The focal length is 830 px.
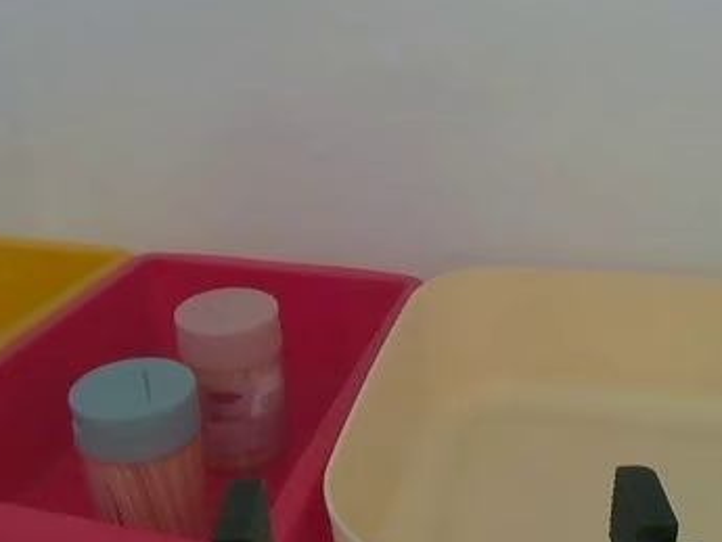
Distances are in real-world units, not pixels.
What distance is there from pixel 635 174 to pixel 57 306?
1.106 ft

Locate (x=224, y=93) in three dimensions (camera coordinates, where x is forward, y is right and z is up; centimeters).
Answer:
(53.7, -8.6, 11.3)

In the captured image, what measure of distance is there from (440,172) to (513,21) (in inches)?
3.93

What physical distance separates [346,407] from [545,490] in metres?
0.130

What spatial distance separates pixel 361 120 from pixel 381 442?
9.04 inches

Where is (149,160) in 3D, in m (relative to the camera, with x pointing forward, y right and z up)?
(0.569, -0.142, 0.074)

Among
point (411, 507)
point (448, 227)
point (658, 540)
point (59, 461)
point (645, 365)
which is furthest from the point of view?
point (448, 227)

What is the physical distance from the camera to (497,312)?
47.5 cm

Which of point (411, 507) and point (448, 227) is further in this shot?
point (448, 227)

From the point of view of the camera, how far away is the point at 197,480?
0.345 metres

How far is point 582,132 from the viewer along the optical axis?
0.491 metres

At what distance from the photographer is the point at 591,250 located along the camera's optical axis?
0.515 m

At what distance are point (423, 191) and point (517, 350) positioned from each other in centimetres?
12.0

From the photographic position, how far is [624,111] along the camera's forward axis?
1.577ft

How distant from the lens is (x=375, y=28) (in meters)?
0.498

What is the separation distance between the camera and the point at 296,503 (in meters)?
0.292

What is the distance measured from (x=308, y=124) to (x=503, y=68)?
0.416 ft

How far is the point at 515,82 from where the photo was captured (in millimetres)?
490

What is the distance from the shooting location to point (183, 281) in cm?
50.2

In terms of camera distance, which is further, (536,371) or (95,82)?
(95,82)

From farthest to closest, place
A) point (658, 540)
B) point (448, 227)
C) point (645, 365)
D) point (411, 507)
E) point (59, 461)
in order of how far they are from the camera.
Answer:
point (448, 227), point (645, 365), point (59, 461), point (411, 507), point (658, 540)

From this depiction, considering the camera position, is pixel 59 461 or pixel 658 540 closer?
pixel 658 540

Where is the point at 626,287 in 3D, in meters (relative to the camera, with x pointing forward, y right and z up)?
(0.462, 0.151, -0.010)
